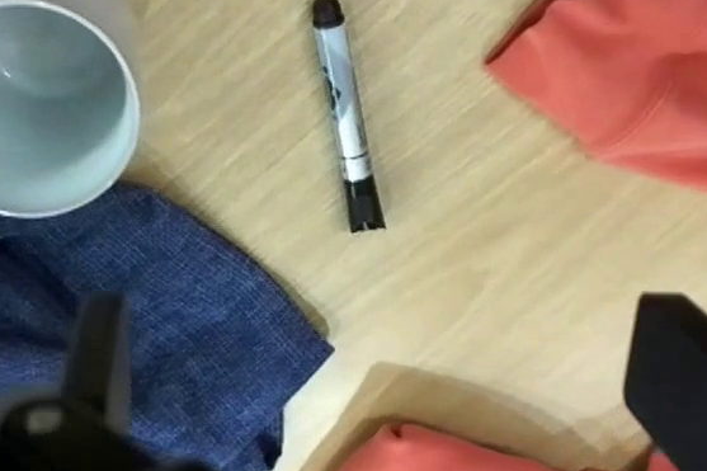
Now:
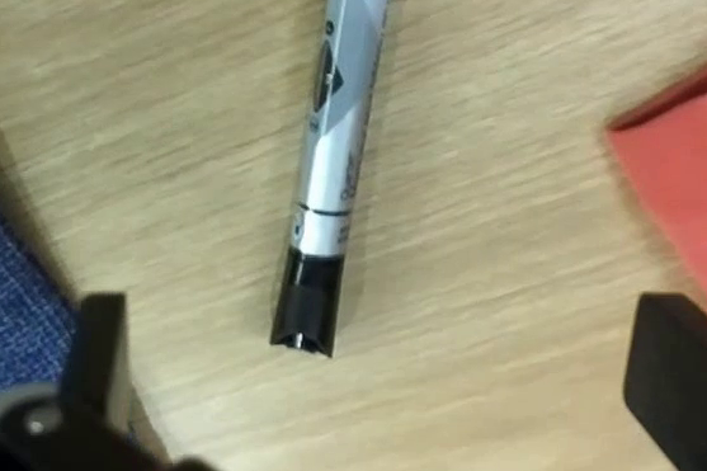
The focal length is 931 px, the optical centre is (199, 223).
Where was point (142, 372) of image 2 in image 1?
[290, 272]
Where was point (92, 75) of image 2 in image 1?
[215, 130]
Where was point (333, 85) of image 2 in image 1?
[337, 95]
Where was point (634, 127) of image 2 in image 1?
[496, 58]
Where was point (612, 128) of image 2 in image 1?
[486, 62]
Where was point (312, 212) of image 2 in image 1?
[348, 159]
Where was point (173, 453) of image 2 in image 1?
[320, 310]
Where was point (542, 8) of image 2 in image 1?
[427, 17]
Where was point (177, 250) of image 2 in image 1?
[286, 202]
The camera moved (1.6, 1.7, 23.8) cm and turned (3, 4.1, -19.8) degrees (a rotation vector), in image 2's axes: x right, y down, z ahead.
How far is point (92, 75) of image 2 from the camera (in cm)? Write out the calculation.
In image 1: (215, 130)
Lens distortion: small
Corrected for the turn = (215, 130) rotated by (-3, -4.1, 19.8) degrees = (172, 178)
Shift in y = 178 - 75 = 103 px
Pixels from centre = 178 - 223 = -45 px
Depth = (focal length × move down - pixels from centre × move ahead) / shift = (931 × 1.7 - (-45) × 23.8) / 103 = (1582.7 - (-1071)) / 103 = 2653.7 / 103 = 25.8 cm
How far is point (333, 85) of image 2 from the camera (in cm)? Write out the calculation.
In image 1: (337, 95)
Lens distortion: small
Corrected for the turn = (337, 95) rotated by (-3, -4.1, 19.8) degrees = (297, 187)
Shift in y = 187 - 85 = 102 px
Pixels from centre = 187 - 223 = -36 px
Depth = (focal length × move down - pixels from centre × move ahead) / shift = (931 × 1.7 - (-36) × 23.8) / 102 = (1582.7 - (-856.8)) / 102 = 2439.5 / 102 = 23.9 cm
